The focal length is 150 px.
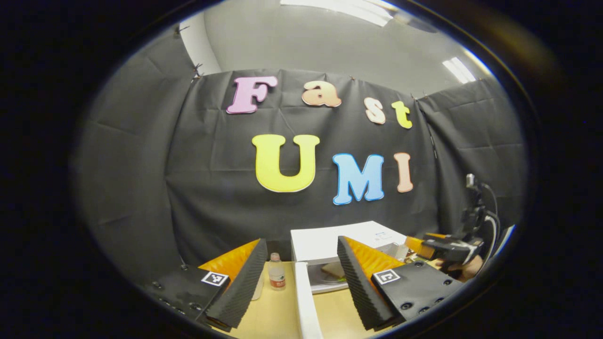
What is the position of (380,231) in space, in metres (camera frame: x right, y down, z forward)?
(0.333, 0.282, 0.527)

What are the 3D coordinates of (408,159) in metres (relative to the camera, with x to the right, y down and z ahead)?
(0.811, -0.112, 0.925)

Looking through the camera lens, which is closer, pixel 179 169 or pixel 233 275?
pixel 233 275

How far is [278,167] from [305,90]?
61.4cm

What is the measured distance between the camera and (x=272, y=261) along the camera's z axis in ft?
1.45

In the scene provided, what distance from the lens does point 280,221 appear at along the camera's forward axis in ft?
2.35

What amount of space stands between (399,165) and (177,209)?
1.44 m

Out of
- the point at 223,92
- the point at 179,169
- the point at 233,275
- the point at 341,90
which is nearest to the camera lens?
the point at 233,275

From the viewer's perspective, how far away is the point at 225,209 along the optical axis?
665 mm

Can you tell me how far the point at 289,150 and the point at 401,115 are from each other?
1.02 m

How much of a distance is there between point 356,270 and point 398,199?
1023mm

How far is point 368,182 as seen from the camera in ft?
2.76

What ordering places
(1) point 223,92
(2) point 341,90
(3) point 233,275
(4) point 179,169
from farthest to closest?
(2) point 341,90, (1) point 223,92, (4) point 179,169, (3) point 233,275

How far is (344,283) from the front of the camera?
473mm

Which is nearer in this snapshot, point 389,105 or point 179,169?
point 179,169

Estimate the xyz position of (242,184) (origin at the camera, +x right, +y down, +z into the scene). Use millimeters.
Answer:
(-287, 67, 700)

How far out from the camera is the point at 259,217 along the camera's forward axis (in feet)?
2.28

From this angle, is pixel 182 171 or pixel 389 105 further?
pixel 389 105

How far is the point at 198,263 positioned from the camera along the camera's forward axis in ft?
1.96

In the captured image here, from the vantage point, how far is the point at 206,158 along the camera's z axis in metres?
0.67

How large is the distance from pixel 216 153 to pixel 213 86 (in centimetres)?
56.6

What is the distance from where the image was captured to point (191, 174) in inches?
25.26

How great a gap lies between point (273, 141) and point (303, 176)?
0.26 metres
